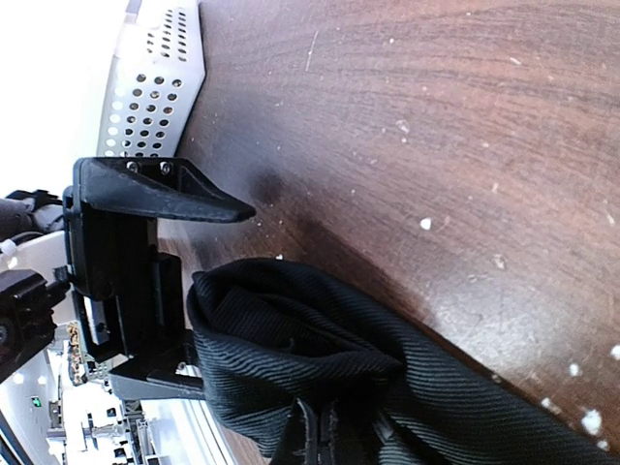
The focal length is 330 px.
What depth does the camera see point (334, 402) at? Measure in meters. Round it.
Answer: 0.08 m
which is nearer, point (96, 409) or point (27, 249)
Answer: point (27, 249)
How far away does point (330, 370) sit from the point where this was shot? Measure in meters. Round it.
Answer: 0.07 m
Estimate how far point (27, 249) lies from point (334, 402) in the physical scene. Measure in meters. Round it.
Answer: 0.20 m
Which is the more faraway one, point (257, 224) or point (468, 380)?
Answer: point (257, 224)
